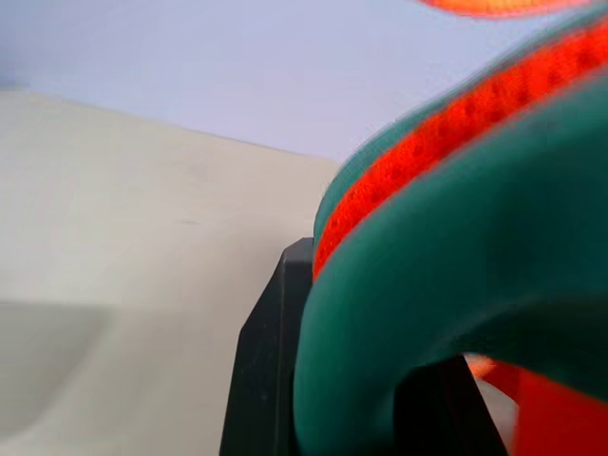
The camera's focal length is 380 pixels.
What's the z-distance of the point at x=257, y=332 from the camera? about 6.4 centimeters
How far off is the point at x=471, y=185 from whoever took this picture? about 5.0 centimeters
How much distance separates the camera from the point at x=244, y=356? about 6.3 centimeters
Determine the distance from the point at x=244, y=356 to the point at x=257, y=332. about 0.5 centimeters
